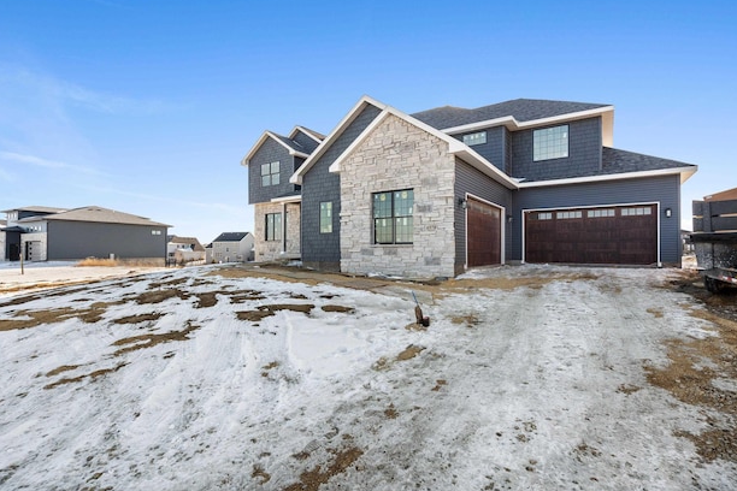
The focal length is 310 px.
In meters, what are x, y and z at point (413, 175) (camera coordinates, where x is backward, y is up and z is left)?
(-10.33, 2.36, -1.52)

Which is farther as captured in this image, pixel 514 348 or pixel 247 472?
pixel 514 348

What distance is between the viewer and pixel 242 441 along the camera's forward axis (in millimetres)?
2293

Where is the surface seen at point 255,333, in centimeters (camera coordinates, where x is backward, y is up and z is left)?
(-454, -130, 165)

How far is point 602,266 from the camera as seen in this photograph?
12.4 m

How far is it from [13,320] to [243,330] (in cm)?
454

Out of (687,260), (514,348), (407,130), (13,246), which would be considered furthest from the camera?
(13,246)

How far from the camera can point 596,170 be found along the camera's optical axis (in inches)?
515

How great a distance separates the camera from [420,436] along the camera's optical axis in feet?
7.53

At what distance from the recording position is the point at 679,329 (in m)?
4.52

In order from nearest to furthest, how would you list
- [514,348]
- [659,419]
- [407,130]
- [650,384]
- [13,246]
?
1. [659,419]
2. [650,384]
3. [514,348]
4. [407,130]
5. [13,246]

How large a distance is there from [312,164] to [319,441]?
1354 cm

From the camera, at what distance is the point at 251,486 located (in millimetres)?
1834

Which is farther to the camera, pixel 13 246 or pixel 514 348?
pixel 13 246

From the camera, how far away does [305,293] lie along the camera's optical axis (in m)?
7.27

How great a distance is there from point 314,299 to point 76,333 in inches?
150

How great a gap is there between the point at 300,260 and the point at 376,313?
445 inches

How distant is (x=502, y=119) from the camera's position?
46.4ft

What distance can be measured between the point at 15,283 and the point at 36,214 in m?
30.6

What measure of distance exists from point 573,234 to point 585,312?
9392mm

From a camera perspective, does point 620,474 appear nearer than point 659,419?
Yes

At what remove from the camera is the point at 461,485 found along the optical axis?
178 cm

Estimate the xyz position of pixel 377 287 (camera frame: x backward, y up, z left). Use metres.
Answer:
(-8.06, -1.09, -0.24)
